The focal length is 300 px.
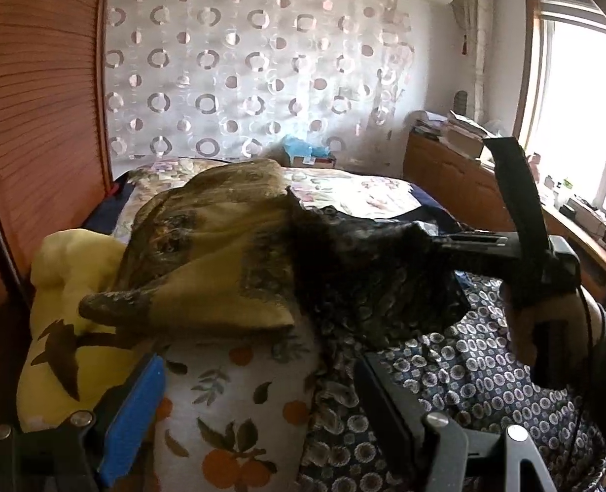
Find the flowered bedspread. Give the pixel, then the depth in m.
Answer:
(361, 192), 1.356 m

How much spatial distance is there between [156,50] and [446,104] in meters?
2.139

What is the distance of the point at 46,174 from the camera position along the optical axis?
54.5 centimetres

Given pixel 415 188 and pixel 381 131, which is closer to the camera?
pixel 415 188

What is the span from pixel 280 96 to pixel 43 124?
5.174ft

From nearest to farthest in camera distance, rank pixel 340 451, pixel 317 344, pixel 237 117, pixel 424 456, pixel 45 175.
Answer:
pixel 424 456
pixel 340 451
pixel 317 344
pixel 45 175
pixel 237 117

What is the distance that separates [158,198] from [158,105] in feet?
5.537

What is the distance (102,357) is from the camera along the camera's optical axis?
26.0 centimetres

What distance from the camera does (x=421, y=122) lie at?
83.10 inches

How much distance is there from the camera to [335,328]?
0.818ft

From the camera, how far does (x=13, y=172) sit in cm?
40.2

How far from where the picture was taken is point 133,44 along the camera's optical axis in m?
1.369

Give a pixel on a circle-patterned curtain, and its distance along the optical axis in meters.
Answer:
(247,74), 1.710 meters

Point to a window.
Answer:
(588,113)

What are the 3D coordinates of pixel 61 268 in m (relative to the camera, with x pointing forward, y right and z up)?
(0.330, -0.334, -0.022)

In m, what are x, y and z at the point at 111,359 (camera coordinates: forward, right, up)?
(0.262, -0.202, -0.117)

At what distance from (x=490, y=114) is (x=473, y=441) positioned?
7.930ft

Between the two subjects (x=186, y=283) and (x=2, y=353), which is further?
(x=2, y=353)

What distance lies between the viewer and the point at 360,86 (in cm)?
191.0

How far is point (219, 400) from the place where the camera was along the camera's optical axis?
184 mm

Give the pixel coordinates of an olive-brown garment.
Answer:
(213, 246)
